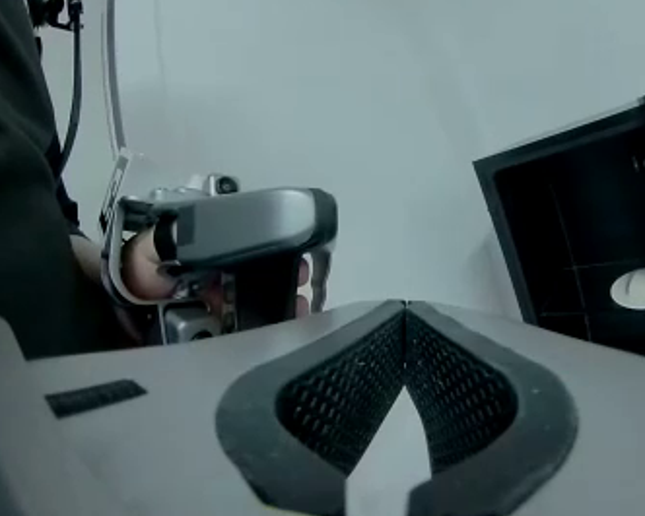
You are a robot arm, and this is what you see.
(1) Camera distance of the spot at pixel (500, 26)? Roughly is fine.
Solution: About 660 millimetres.
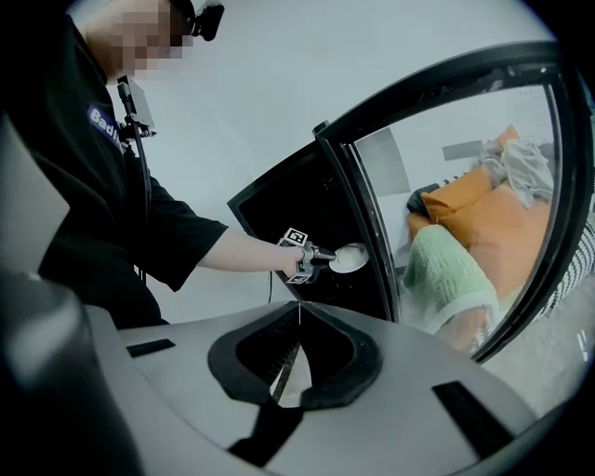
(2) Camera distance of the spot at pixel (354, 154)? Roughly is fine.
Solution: About 210 millimetres.
